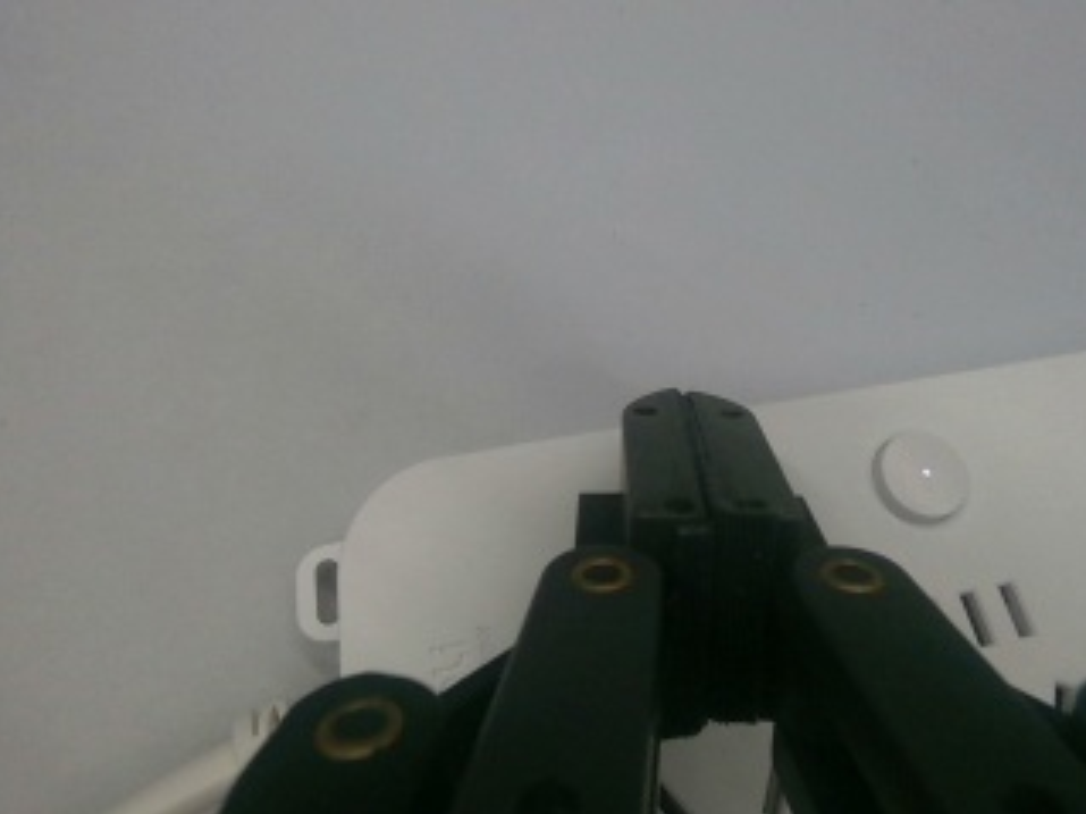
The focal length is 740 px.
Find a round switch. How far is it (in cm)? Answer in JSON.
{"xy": [920, 478], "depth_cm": 11.8}
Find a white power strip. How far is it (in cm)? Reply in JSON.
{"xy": [1084, 488], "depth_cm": 12.1}
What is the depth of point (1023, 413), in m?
0.127
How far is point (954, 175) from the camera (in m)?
0.194
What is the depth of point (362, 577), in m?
0.111
